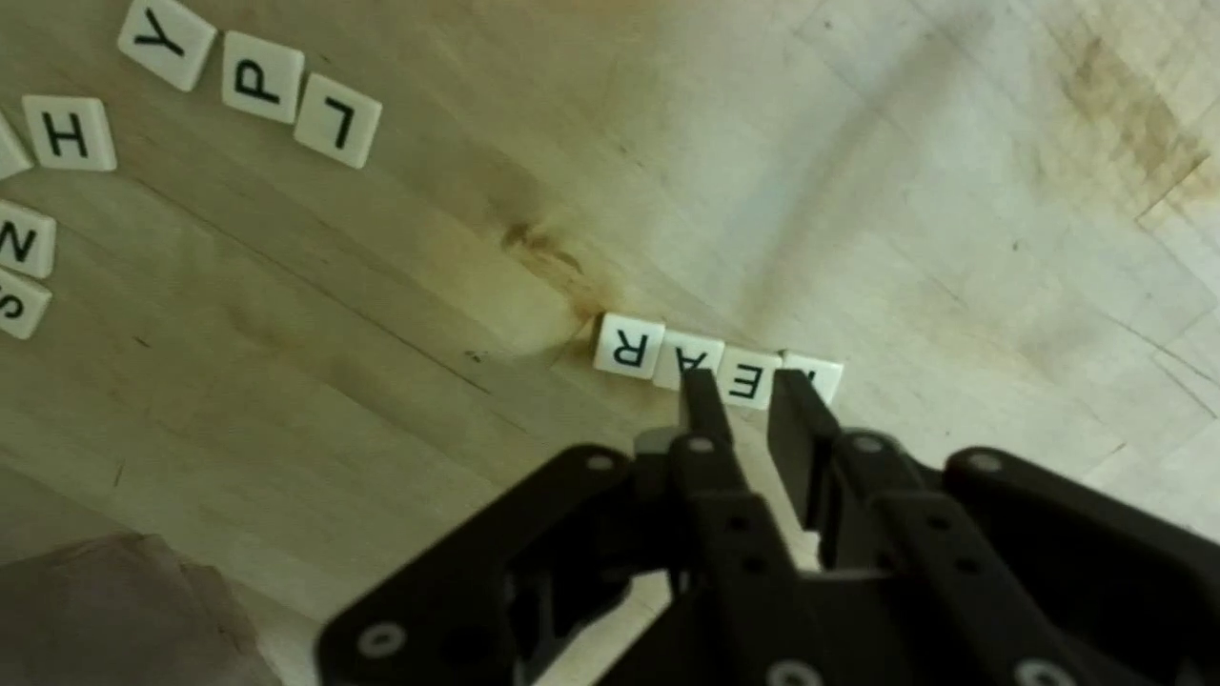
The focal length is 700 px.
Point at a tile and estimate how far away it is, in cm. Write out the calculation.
Pixel: (340, 112)
Edge pixels: (302, 105), (373, 137)
Size in the image = √((373 - 302)² + (137 - 105)²) = 78 px
Physical size ≈ 1.9 cm
Depth = focal length · physical size / size in the image = 700 · 1.9 / 78 = 17.1 cm
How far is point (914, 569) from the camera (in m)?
0.089
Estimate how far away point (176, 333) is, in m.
0.214
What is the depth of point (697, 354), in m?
0.213
